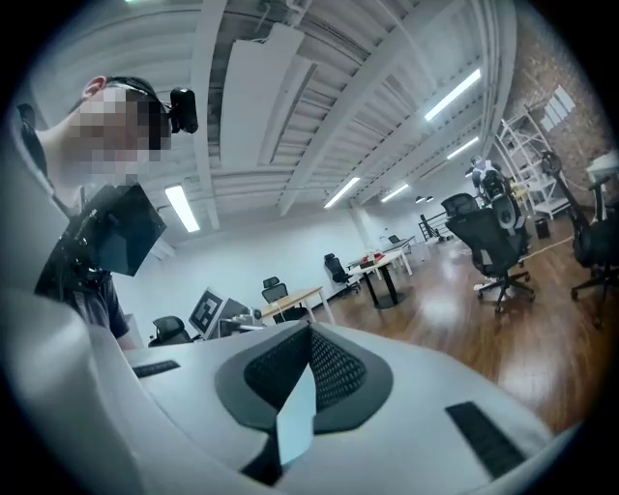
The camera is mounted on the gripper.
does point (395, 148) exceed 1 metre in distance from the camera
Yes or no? Yes.
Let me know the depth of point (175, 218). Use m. About 2.19 metres.
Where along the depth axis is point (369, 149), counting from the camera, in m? About 2.76 metres.
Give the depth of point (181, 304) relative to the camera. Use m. About 2.23 metres.
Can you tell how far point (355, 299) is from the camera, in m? About 3.09 metres.
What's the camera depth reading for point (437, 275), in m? About 2.14 metres.
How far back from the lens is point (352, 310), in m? About 2.55 metres.
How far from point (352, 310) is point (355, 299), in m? About 0.59 metres.
